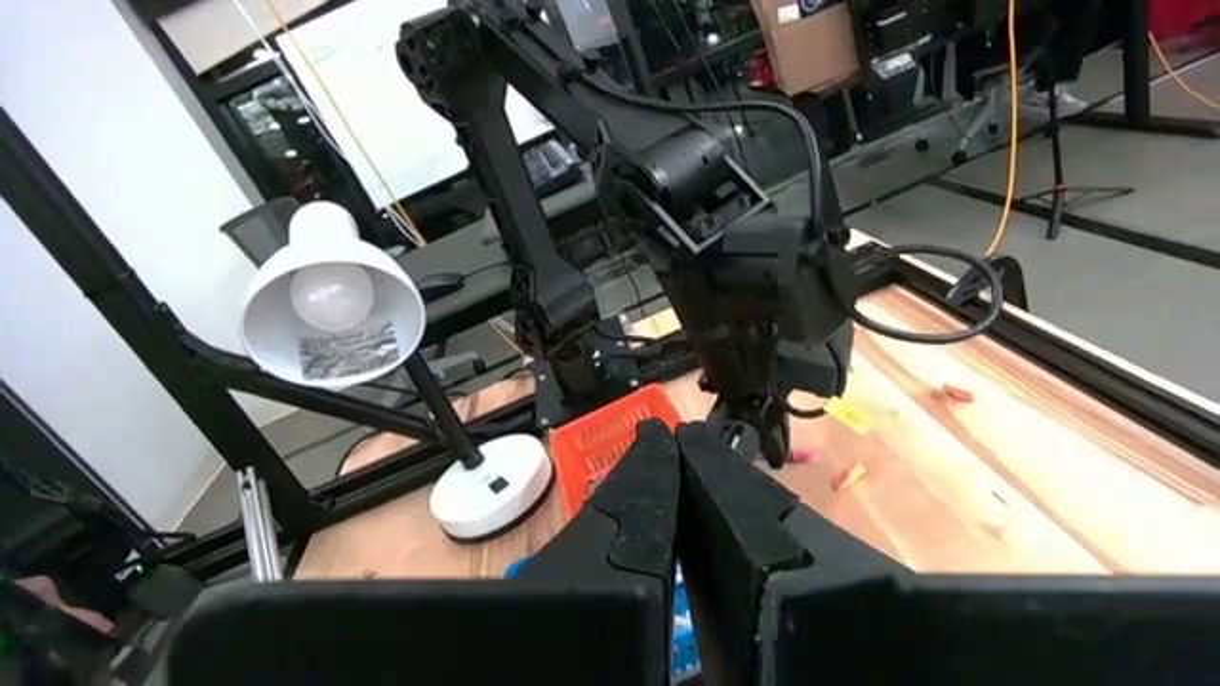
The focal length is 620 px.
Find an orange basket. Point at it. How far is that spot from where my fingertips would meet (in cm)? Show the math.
Where the fingertips would meet: pixel (681, 448), depth ≈ 10.9 cm
Orange basket: pixel (591, 444), depth ≈ 58.7 cm
Ahead = object depth − fingertip depth = 58.7 − 10.9 = 47.8 cm
Right of the fingertips ≈ -3.9 cm
Down from the fingertips ≈ 7.8 cm
Total distance = √(ahead² + right² + down²) = √(47.8² + (-3.9)² + 7.8²) = 48.6 cm
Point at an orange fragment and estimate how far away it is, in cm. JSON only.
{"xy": [849, 477], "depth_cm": 47.0}
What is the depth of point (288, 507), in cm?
69.0
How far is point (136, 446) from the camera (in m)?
2.48
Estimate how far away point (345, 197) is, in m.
3.22
